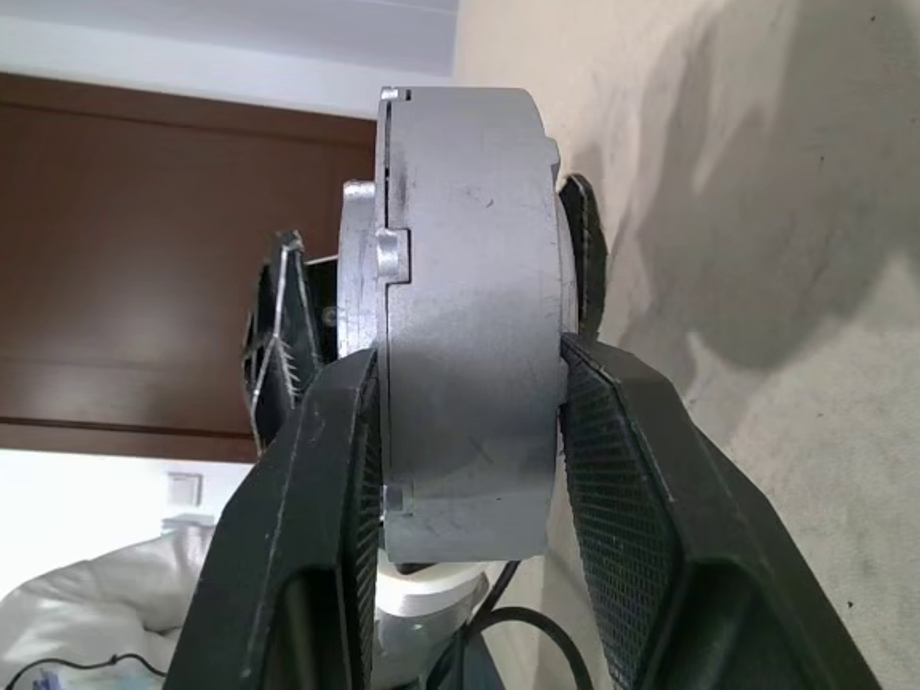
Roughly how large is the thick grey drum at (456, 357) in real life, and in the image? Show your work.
Real size ~ 8.2 cm
Edge pixels: (456, 88), (456, 559)
Apparent size = 559 - 88 = 471 px
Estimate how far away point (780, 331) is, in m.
0.15
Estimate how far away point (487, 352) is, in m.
0.09
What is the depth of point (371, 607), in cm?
7.7
